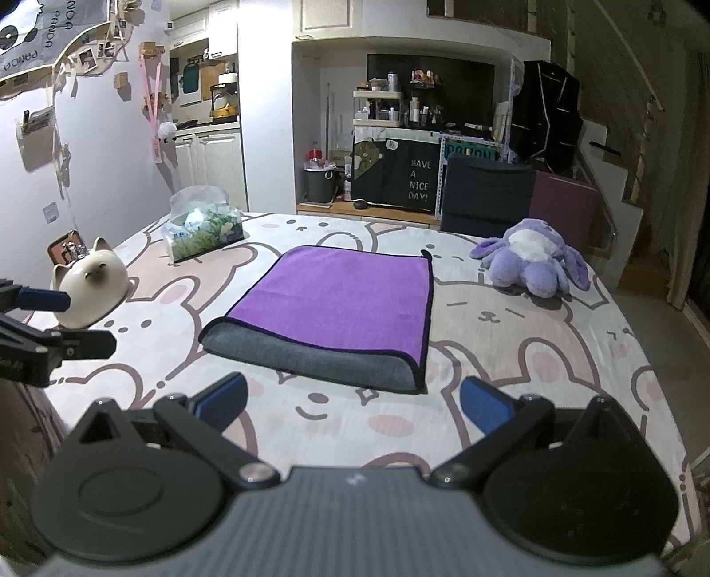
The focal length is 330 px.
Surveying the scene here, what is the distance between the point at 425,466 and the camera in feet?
0.970

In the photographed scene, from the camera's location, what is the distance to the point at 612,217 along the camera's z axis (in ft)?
5.830

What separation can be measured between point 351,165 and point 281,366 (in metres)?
2.152

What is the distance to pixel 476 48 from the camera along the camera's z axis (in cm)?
154.1

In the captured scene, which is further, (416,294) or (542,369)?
(416,294)

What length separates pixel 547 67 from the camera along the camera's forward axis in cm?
136.7

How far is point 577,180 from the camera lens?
1734 millimetres

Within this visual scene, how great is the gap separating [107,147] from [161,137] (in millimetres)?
261

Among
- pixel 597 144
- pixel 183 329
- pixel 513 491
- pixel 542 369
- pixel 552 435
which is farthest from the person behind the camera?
pixel 597 144

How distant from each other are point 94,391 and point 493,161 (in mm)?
1435

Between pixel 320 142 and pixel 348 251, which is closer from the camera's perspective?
pixel 348 251

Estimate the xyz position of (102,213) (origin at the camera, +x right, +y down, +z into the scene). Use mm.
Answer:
(-909, -317, 903)

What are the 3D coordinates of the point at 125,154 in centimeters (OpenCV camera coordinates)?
(-86.4, -55.2, 93.2)

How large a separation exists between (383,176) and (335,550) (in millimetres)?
2384

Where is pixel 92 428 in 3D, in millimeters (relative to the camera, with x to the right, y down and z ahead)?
(-72, 35, 64)

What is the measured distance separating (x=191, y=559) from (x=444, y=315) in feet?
1.632

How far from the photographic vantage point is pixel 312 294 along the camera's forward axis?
534mm

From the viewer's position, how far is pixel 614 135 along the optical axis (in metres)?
1.477

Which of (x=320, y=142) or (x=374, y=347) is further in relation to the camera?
(x=320, y=142)

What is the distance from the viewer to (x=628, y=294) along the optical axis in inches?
76.58

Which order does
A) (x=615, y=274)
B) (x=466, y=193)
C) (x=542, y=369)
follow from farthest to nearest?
(x=615, y=274) > (x=466, y=193) > (x=542, y=369)

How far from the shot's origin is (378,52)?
1.980m

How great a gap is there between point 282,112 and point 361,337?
7.087ft
